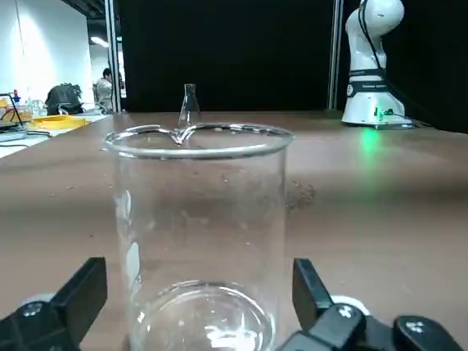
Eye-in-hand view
- left-right and up-down from the tool axis to the liquid at [197, 316]: 3 mm to the left / 33 mm down.
- fingertips to the liquid at [197, 316] along approach axis: 6 mm.
